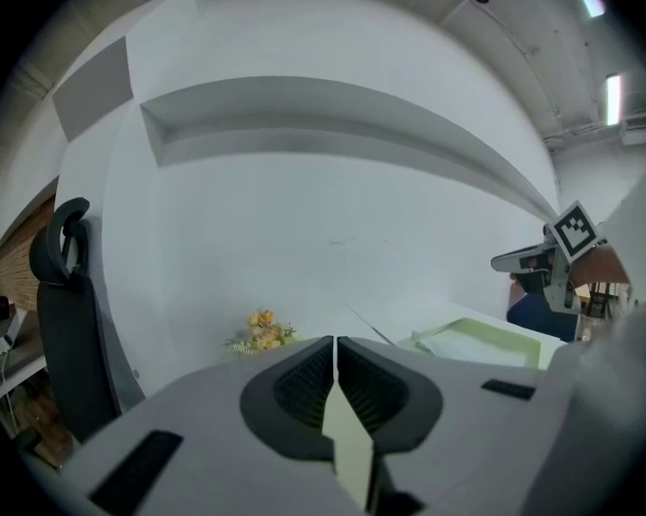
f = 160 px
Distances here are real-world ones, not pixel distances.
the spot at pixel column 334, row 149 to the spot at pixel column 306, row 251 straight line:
34.6 centimeters
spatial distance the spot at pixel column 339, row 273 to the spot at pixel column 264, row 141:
47.4 centimeters
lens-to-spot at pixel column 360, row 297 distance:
52.4 centimeters
